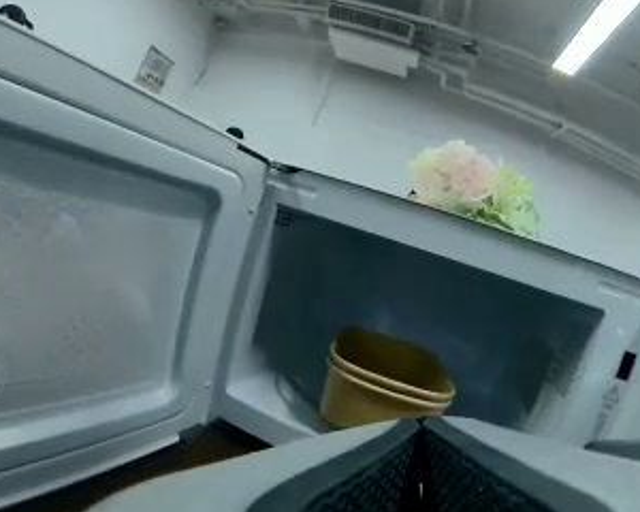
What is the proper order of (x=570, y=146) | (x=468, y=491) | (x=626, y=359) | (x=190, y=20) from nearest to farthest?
(x=468, y=491) < (x=626, y=359) < (x=570, y=146) < (x=190, y=20)

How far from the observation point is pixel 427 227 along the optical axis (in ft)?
0.759

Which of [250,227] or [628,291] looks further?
[250,227]

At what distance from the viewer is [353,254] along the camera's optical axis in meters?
0.506

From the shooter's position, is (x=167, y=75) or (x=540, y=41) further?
(x=167, y=75)

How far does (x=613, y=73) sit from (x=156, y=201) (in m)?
4.238

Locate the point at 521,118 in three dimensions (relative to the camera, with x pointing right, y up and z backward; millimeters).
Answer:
(2168, 1613, -2965)

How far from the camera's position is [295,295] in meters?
0.437

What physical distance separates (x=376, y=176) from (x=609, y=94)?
8.995ft

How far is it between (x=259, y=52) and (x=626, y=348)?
4.797m

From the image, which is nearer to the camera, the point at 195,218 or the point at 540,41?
the point at 195,218

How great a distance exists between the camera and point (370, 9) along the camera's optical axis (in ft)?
9.035

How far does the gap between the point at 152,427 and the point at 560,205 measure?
394.6 cm

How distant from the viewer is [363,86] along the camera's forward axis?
3.582 metres

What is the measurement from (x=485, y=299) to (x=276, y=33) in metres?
4.671

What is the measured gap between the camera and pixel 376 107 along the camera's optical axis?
11.599ft

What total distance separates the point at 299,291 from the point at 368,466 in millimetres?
371

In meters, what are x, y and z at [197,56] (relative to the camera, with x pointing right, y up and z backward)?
(-1.725, 2.539, -3.965)

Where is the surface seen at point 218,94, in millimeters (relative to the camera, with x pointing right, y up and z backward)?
(-1391, 2046, -4091)

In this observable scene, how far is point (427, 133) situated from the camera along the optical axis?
3.364 meters

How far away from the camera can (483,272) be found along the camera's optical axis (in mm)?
217

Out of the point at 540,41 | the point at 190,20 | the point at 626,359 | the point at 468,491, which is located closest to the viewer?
the point at 468,491

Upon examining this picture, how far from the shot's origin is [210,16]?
379.1cm
